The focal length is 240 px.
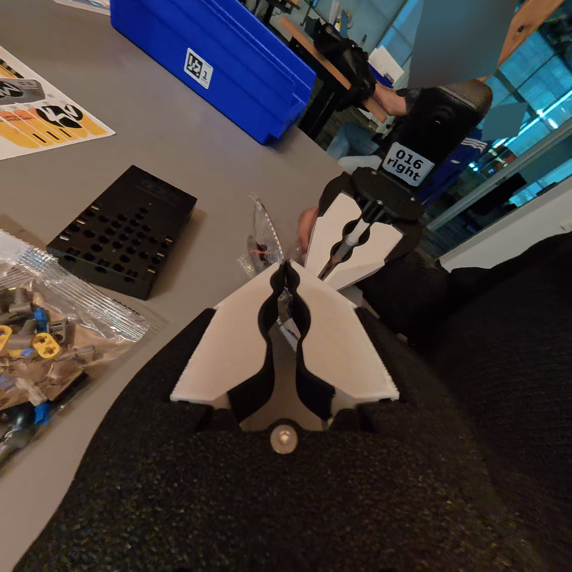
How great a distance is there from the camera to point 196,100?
1.226 feet

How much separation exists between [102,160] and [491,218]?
5268 mm

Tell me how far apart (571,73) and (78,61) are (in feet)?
20.839

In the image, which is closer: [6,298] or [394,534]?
[394,534]

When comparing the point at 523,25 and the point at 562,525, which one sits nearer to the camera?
the point at 562,525

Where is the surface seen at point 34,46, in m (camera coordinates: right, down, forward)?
(-0.258, -0.247, 0.247)

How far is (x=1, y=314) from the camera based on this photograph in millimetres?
123

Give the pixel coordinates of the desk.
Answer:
[185, 161]

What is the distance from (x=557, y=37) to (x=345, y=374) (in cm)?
634.0

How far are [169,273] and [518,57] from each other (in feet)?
20.979

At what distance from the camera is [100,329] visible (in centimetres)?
14.4

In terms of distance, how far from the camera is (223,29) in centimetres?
31.7

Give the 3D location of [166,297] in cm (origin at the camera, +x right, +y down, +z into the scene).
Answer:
(-9.2, 0.9, 18.4)

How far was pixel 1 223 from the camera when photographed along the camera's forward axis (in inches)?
5.95

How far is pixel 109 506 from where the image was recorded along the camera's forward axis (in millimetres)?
42

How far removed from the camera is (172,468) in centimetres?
4.7

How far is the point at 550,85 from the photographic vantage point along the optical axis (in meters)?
3.764

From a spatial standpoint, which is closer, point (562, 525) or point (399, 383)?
point (399, 383)
